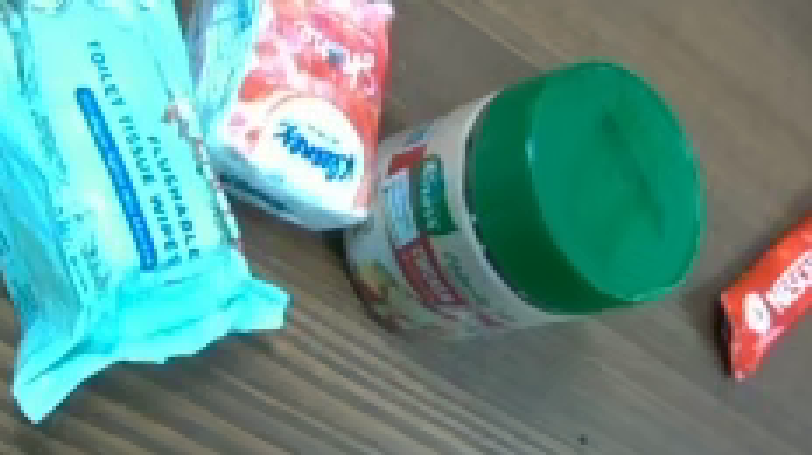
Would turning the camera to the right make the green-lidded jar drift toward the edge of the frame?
no
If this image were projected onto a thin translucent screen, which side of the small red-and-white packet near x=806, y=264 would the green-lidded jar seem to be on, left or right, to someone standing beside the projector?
left
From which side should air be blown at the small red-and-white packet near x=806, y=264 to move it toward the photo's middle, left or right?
right
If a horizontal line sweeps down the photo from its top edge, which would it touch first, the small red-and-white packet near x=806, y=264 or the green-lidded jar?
the green-lidded jar
